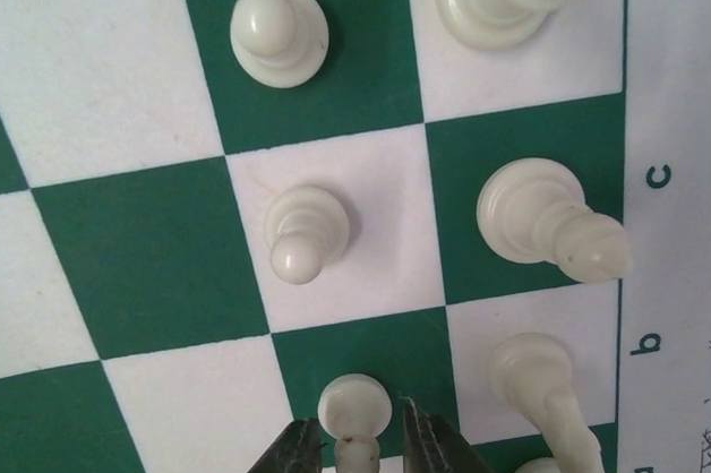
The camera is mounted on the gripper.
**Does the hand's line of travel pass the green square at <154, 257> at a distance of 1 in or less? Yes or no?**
No

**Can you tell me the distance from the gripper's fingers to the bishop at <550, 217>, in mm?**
54

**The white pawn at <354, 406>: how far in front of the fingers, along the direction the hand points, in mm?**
9

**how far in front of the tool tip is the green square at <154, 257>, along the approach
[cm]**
1.4

